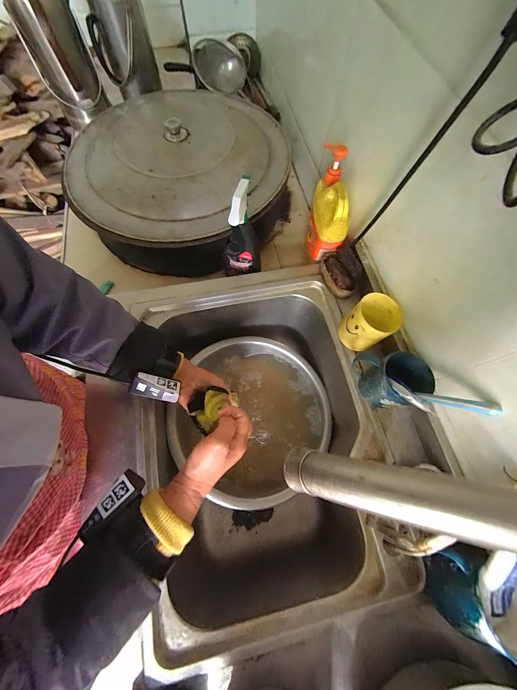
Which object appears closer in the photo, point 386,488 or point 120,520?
point 386,488

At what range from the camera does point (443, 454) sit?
397 millimetres

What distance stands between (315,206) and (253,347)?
0.356 m

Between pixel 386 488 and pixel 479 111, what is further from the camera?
pixel 479 111

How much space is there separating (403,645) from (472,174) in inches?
23.86

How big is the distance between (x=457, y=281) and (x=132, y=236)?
648mm

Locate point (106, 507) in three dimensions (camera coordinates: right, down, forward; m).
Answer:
(-0.165, 0.177, 0.273)

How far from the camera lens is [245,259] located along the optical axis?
57.5 centimetres

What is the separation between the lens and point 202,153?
2.144ft

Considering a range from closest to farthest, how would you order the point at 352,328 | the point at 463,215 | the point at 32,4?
the point at 463,215
the point at 352,328
the point at 32,4

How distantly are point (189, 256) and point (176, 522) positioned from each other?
0.590 m

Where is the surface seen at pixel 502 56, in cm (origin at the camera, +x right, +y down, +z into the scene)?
(21.6, -25.4, 22.1)

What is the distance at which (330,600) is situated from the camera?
0.375 m

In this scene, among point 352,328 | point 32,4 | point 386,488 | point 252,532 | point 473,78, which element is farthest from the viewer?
point 32,4

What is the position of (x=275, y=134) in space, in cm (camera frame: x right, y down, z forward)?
(4.7, -59.5, 71.1)

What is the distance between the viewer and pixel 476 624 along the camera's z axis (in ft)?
0.950

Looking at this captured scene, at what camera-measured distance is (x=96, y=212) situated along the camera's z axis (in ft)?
2.046

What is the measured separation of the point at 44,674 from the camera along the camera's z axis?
0.606ft

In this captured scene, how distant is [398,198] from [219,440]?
452 mm

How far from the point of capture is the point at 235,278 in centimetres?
56.3

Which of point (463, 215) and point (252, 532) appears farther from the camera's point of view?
point (252, 532)

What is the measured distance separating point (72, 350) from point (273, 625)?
0.476 meters

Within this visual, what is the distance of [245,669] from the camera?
0.338 metres
